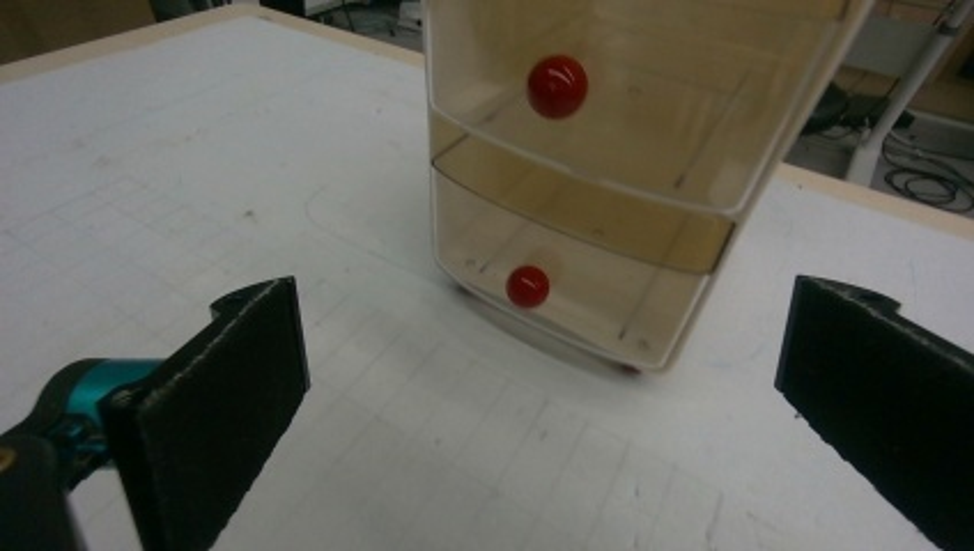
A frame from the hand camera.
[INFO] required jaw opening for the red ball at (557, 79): 1.7 cm
